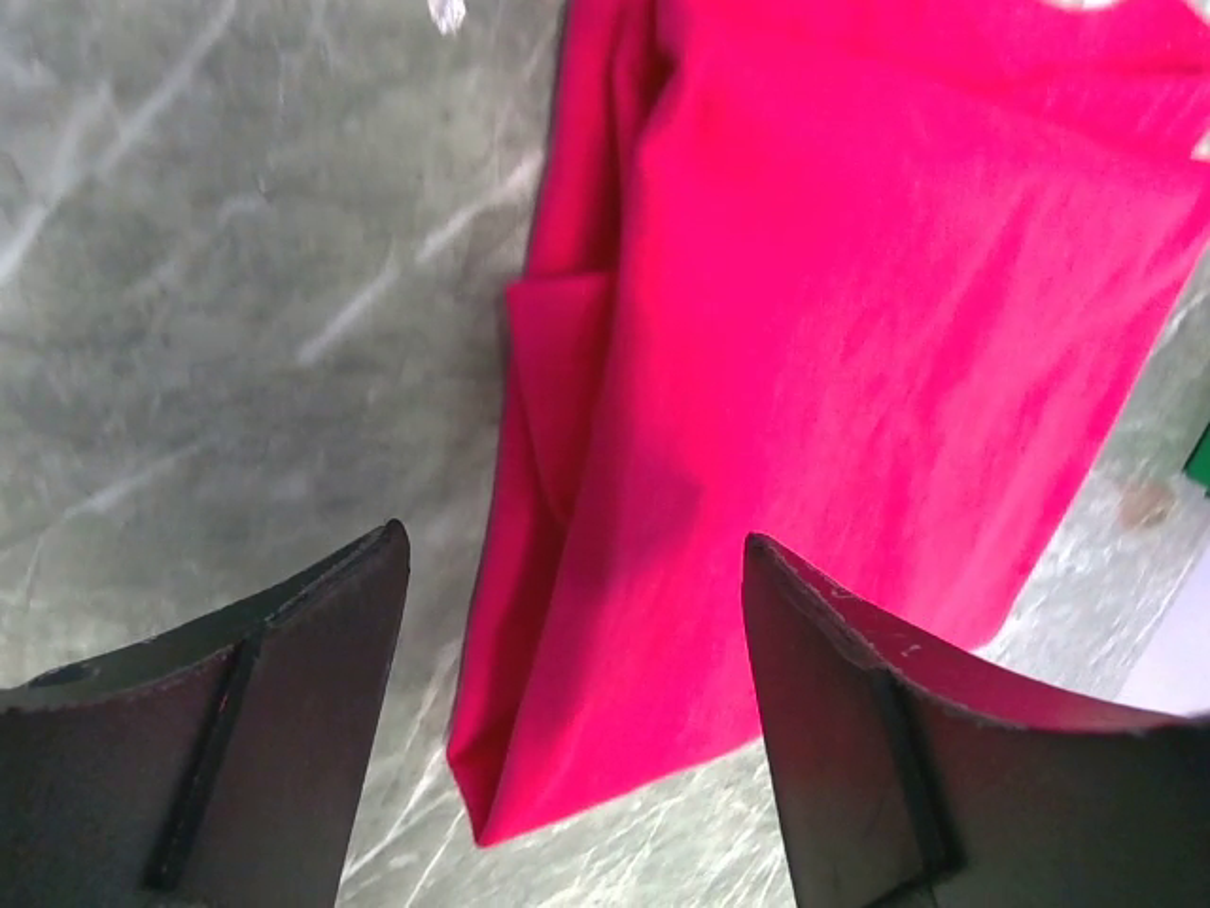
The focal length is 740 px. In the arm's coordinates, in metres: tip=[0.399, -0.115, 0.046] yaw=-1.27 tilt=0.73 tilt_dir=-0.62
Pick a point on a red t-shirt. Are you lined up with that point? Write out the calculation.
Red t-shirt: pixel (851, 322)
Going straight down, the gripper lands at: (500, 485)
Gap right in the picture ≈ 0.098 m
Gap up in the picture ≈ 0.028 m
Picture right, in the arm's axes = (cos(yaw), sin(yaw)) = (cos(-1.27), sin(-1.27)) = (0.296, -0.955)
Picture up, in the arm's axes = (-sin(yaw), cos(yaw)) = (0.955, 0.296)
Move = gap right × picture right + gap up × picture up = 0.098 × (0.296, -0.955) + 0.028 × (0.955, 0.296) = (0.056, -0.085) m
Goal = tip + move = (0.399, -0.115) + (0.056, -0.085) = (0.455, -0.200) m
Distance to move = √(0.056² + (-0.085)²) = 0.102 m
Lined up (within 0.02 m)? 0.102 ≥ 0.02, so no
